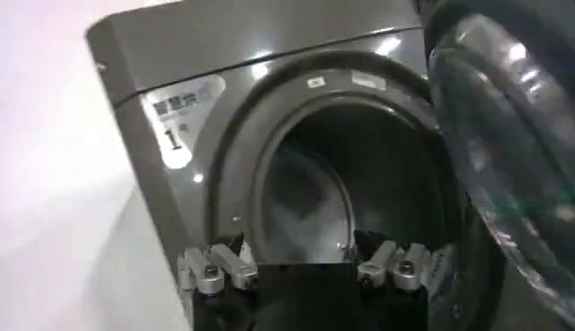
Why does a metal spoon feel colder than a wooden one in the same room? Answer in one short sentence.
Metal conducts heat away from your hand faster than wood does.

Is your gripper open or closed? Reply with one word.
Open

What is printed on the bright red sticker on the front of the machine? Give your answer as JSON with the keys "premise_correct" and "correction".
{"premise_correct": false, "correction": "The large sticker on the front of the machine is whitish with dark printing, not bright red."}

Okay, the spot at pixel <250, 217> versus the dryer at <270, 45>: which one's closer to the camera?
The spot at pixel <250, 217>

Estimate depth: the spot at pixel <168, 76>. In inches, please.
Roughly 17.7 inches

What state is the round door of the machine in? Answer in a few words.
It is swung open.

